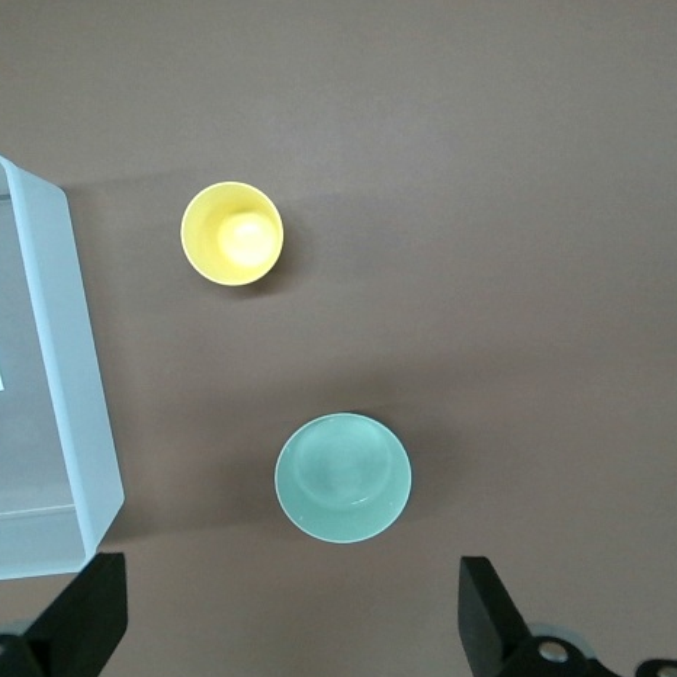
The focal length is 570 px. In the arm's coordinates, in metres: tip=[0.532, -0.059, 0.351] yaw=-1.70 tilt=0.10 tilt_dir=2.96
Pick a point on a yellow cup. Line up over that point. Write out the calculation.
Yellow cup: pixel (231, 223)
Where the gripper would land: (322, 346)
Error right in the picture ≈ -0.078 m
Error up in the picture ≈ 0.112 m
Picture right, in the arm's axes = (cos(yaw), sin(yaw)) = (cos(-1.70), sin(-1.70)) = (-0.129, -0.992)
Picture up, in the arm's axes = (-sin(yaw), cos(yaw)) = (0.992, -0.129)
Move = error right · picture right + error up · picture up = -0.078 · (-0.129, -0.992) + 0.112 · (0.992, -0.129) = (0.121, 0.063) m
Goal = tip + move = (0.532, -0.059) + (0.121, 0.063) = (0.653, 0.004) m
Distance to move = √(0.121² + 0.063²) = 0.136 m
Lined up already (within 0.02 m)? 0.136 ≥ 0.02, so no
